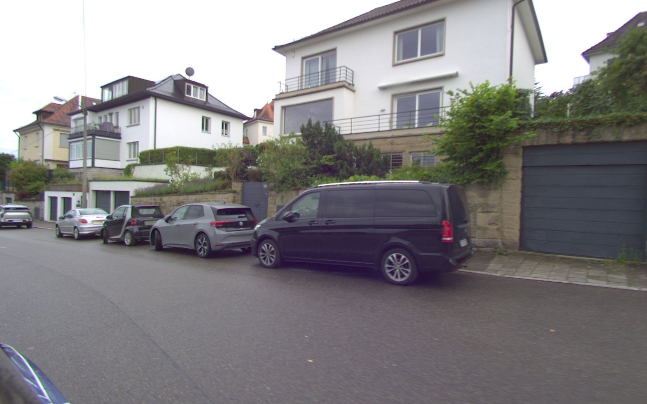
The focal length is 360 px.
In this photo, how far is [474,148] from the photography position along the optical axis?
10.0 metres

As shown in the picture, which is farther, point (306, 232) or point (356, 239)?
point (306, 232)

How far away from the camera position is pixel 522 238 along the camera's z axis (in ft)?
31.1

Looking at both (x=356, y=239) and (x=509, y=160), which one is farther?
(x=509, y=160)

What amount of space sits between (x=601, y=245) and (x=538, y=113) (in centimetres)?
352

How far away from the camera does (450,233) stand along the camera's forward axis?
6.10 m

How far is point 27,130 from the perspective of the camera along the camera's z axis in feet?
160

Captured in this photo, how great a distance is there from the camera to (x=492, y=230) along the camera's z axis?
9.59 m

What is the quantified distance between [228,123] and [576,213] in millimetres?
35510

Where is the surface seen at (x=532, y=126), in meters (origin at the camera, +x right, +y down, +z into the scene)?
(5.34, -1.86, 9.18)

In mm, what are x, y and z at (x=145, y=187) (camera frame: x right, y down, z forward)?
(-11359, -877, 22441)

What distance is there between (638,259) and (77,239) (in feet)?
63.4

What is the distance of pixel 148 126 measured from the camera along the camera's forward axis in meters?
31.8

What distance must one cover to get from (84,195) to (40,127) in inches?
1195

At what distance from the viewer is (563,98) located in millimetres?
9237

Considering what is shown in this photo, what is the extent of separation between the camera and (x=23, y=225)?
23547 mm

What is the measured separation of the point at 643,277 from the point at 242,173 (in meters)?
16.1

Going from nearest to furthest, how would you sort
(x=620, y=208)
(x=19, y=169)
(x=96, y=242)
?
1. (x=620, y=208)
2. (x=96, y=242)
3. (x=19, y=169)

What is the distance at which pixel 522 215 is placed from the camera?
31.1 ft

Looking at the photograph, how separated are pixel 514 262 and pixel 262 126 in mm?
59079

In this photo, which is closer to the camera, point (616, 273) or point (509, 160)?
point (616, 273)

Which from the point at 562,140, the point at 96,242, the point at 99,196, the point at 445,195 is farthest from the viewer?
the point at 99,196

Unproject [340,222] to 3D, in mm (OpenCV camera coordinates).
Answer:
(330, 388, 7132)
